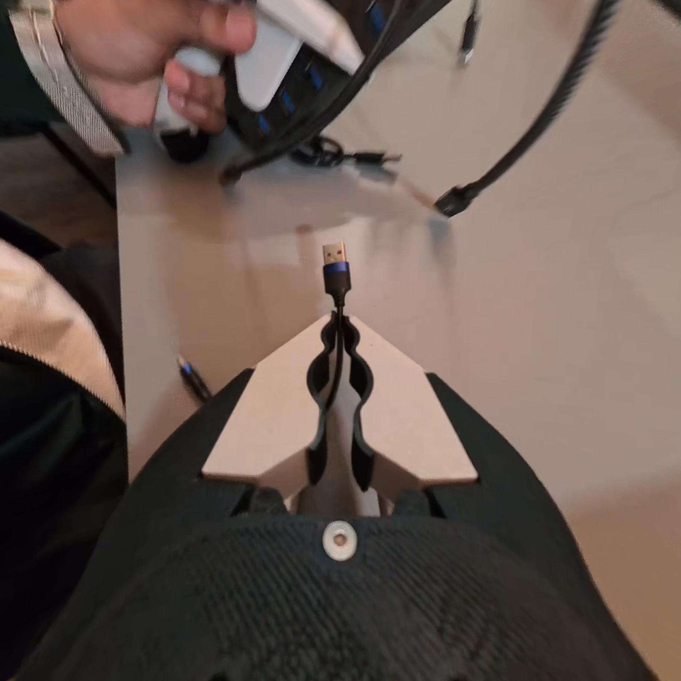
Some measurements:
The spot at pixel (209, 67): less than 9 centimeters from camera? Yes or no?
No.

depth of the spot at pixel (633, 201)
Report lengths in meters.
0.22

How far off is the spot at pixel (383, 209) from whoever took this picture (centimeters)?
22

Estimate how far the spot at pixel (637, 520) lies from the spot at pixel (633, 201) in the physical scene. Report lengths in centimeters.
23

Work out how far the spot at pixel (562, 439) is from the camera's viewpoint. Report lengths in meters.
0.16

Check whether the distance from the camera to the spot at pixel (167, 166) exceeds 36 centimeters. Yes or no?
No.

